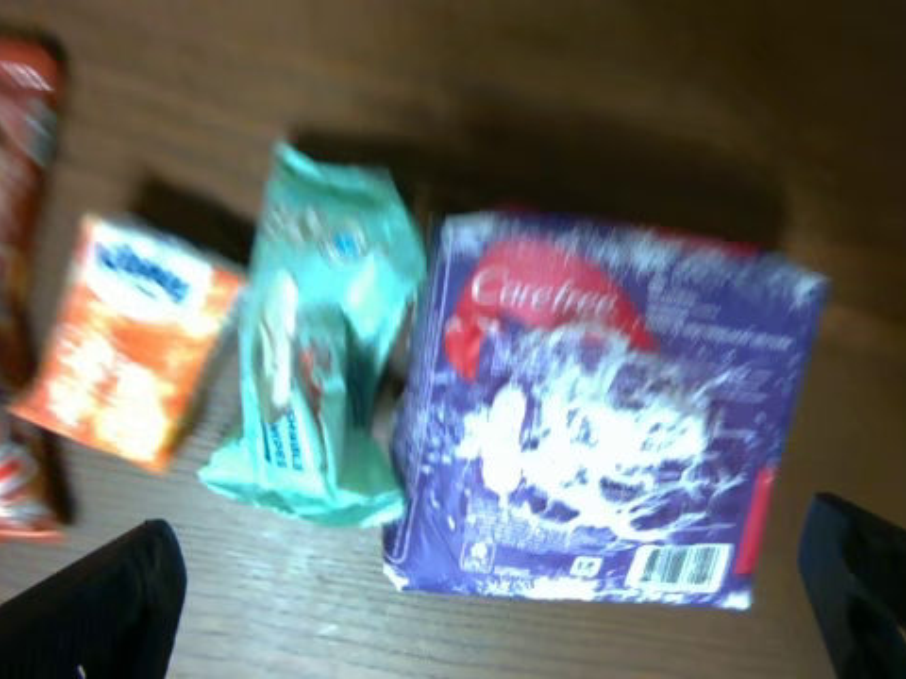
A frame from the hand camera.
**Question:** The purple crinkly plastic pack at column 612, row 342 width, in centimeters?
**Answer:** About 11.7 cm across.

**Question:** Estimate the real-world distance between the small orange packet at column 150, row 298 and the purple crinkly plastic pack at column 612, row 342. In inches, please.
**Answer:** approx 5.6 in

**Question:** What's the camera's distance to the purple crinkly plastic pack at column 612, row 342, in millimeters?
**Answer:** Roughly 178 mm from the viewpoint.

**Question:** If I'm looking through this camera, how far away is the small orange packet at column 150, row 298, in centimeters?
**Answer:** Estimated at 19.0 cm.

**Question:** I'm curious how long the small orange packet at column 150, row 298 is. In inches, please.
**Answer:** Approximately 2.9 in.

